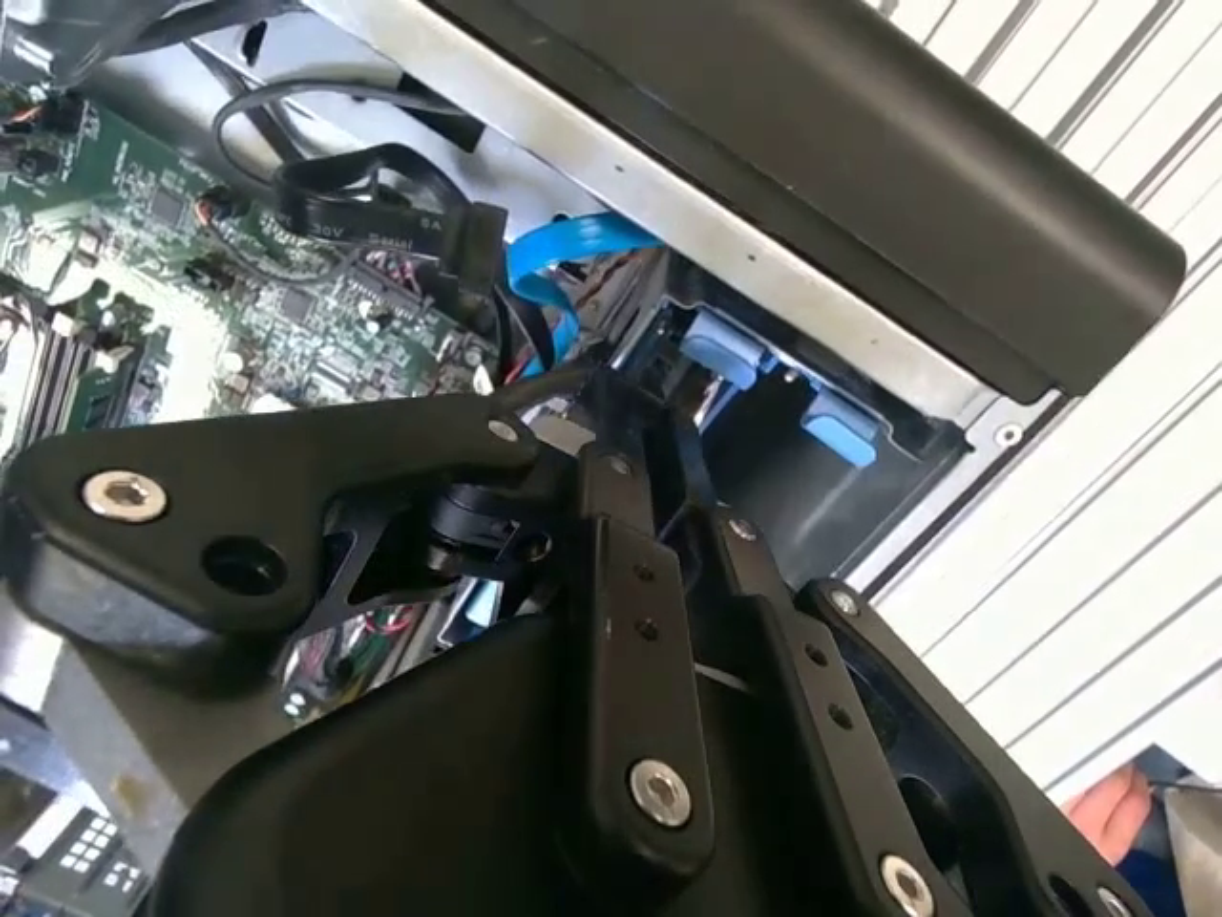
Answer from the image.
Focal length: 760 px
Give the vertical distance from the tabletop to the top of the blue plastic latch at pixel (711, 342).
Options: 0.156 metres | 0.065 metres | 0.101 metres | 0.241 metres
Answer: 0.156 metres
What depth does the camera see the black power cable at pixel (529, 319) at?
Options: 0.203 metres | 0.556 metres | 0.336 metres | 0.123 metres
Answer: 0.203 metres
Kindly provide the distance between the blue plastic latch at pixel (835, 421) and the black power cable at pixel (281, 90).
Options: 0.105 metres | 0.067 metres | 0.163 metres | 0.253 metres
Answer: 0.163 metres
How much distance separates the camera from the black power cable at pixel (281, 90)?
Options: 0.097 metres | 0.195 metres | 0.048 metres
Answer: 0.195 metres
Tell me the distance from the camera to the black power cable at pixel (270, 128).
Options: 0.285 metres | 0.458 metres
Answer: 0.285 metres
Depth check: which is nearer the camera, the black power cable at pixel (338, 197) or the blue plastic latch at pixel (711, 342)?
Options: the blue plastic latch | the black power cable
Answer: the black power cable
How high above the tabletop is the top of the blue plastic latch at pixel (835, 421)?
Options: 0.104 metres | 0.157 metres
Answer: 0.157 metres
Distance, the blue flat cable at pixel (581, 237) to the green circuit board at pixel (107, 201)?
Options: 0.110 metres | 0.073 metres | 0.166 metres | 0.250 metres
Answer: 0.250 metres
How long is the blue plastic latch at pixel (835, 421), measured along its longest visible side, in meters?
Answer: 0.017 metres
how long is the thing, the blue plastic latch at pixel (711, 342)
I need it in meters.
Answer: 0.016 metres
